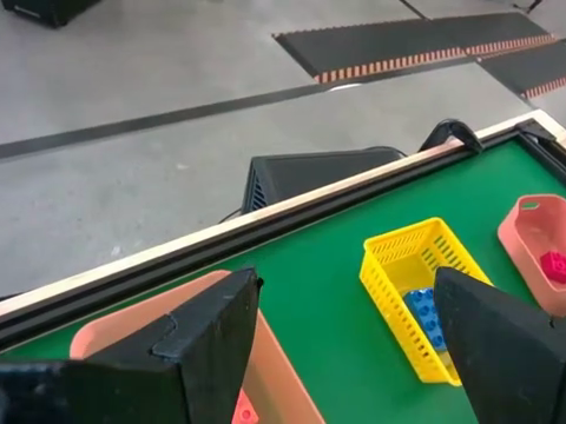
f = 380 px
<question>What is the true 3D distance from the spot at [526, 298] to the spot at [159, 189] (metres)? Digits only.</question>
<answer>1.4</answer>
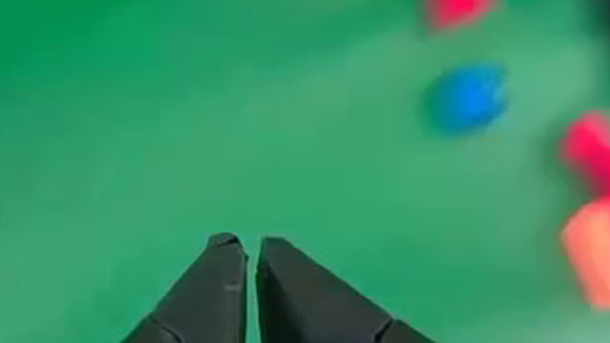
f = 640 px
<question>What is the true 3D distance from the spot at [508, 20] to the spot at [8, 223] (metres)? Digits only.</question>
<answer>0.4</answer>
